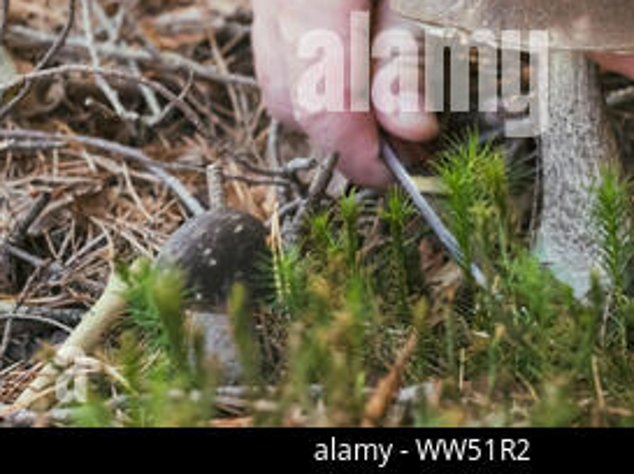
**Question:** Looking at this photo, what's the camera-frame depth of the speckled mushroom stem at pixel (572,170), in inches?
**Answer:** That's 21.1in.

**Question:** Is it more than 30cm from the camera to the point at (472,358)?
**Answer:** Yes.

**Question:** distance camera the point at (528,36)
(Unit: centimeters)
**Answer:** 47.0cm, roughly.

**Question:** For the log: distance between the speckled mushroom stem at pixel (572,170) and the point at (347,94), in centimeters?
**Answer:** Looks like 9.0cm.

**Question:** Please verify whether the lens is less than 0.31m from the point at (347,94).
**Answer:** No.

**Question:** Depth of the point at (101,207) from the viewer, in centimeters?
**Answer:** It's roughly 58.9cm from the lens.

